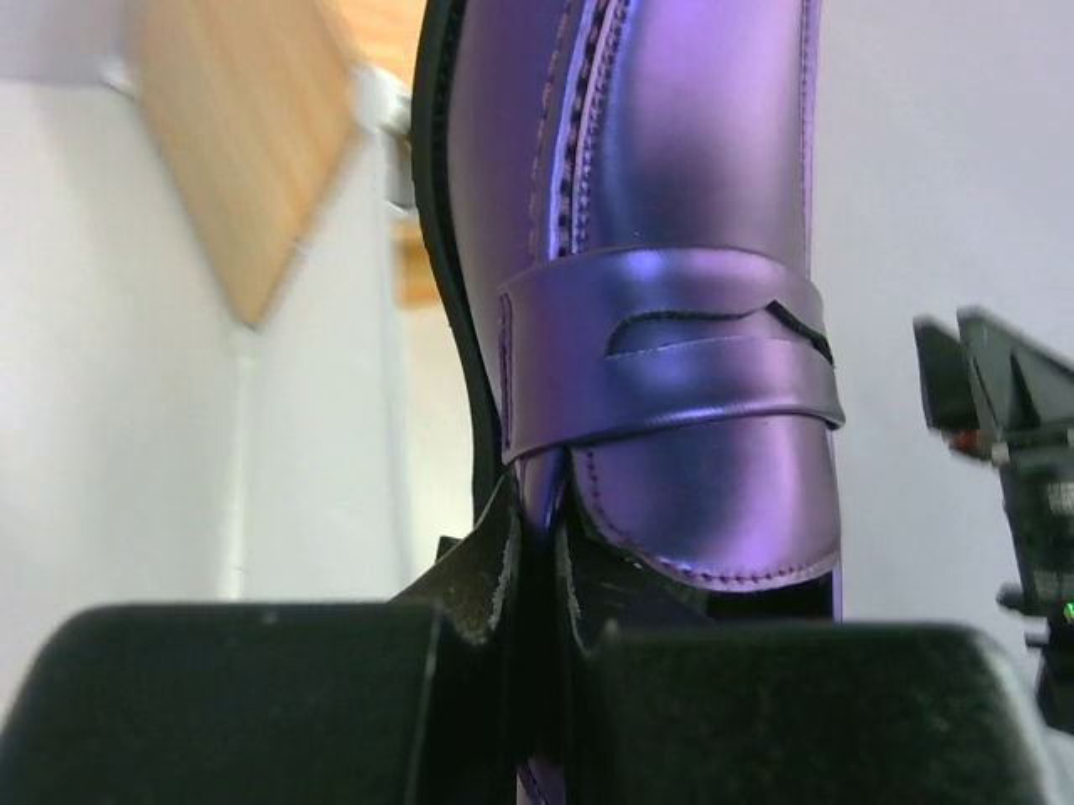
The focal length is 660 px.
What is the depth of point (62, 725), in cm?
3.1
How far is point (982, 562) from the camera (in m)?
0.68
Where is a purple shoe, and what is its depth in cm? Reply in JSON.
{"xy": [613, 150], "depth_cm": 11.1}
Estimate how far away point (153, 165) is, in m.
0.63
